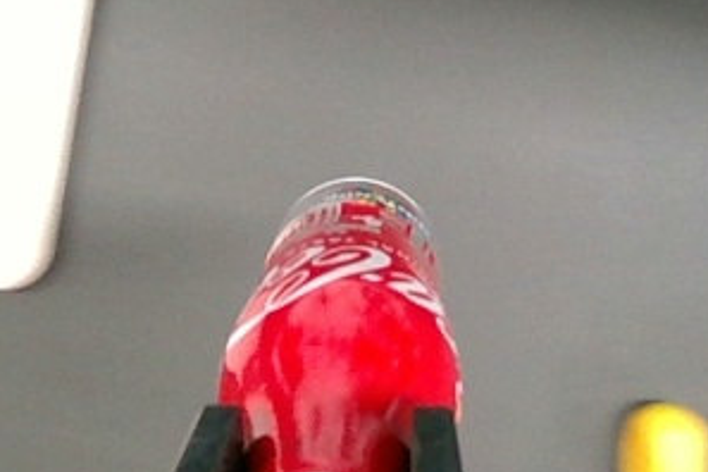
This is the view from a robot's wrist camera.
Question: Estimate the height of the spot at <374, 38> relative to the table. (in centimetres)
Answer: It's 0.0 cm up.

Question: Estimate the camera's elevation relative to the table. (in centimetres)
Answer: It's 61.9 cm up.

